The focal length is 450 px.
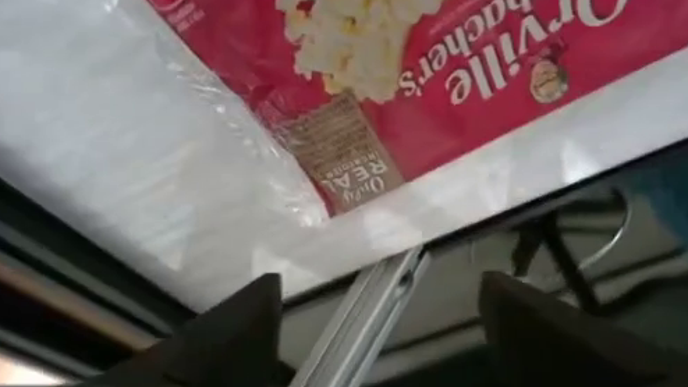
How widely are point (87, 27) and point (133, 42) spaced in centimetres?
1.1

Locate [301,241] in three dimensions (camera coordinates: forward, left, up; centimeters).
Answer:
(18.5, 1.8, -2.0)

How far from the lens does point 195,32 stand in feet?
0.391

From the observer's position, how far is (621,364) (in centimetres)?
6.1

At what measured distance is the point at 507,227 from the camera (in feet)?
0.663

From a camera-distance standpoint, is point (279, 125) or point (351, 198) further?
point (351, 198)

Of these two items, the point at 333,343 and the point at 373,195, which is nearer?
the point at 373,195

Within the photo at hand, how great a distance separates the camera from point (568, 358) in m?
0.069

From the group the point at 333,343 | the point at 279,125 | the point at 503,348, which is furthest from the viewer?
the point at 333,343

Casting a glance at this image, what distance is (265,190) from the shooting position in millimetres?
164

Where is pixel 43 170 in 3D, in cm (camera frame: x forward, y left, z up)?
(14.4, 9.7, 0.7)

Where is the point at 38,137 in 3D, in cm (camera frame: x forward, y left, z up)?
(13.6, 9.3, 1.7)

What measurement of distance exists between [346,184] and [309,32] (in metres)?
0.053

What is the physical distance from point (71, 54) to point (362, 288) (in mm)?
142

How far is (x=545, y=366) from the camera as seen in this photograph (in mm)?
76

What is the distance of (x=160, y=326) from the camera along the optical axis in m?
0.194

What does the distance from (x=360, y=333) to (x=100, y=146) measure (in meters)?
0.121

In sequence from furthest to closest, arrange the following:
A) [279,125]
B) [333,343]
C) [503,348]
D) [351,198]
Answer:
1. [333,343]
2. [351,198]
3. [279,125]
4. [503,348]

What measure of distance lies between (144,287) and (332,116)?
0.115 metres

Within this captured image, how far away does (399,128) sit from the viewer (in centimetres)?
14.2

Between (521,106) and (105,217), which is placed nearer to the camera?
(521,106)

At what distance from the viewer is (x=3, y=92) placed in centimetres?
12.5

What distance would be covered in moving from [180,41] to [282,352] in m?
0.144
